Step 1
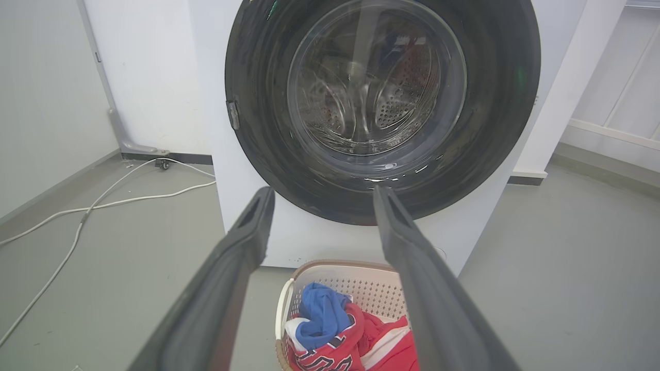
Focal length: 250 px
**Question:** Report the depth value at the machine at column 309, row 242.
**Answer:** ~24 inches

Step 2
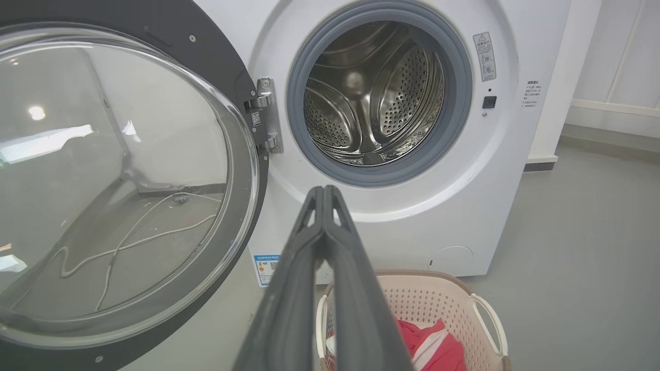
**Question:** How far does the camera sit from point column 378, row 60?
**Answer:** ~30 inches

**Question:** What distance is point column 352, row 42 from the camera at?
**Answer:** ~28 inches

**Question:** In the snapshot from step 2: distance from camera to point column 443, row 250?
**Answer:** ~24 inches

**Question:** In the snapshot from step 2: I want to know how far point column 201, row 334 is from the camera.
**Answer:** ~24 inches

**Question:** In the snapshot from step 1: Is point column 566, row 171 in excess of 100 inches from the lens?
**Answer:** no

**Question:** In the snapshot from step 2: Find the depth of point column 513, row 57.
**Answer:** ~16 inches

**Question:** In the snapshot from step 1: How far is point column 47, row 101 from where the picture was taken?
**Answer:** ~31 inches

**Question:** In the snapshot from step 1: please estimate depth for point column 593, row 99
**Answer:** ~52 inches

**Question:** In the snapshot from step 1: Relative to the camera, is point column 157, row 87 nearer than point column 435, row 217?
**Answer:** no

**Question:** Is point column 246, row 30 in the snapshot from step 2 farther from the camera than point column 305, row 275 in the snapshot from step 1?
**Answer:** no

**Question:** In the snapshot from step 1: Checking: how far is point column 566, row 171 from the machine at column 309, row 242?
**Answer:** ~60 inches

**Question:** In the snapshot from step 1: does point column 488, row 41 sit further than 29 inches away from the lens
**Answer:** no

